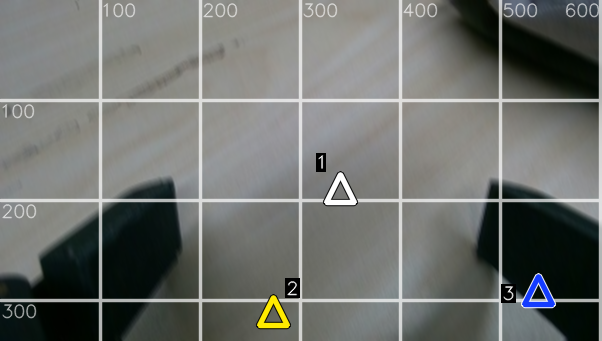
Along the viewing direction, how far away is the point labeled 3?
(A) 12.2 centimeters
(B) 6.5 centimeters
(B) 6.5 centimeters
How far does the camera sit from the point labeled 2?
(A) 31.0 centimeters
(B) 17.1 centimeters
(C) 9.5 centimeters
(C) 9.5 centimeters
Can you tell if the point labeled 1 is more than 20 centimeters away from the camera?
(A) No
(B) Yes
(A) No
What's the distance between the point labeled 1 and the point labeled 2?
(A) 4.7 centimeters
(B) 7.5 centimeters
(A) 4.7 centimeters
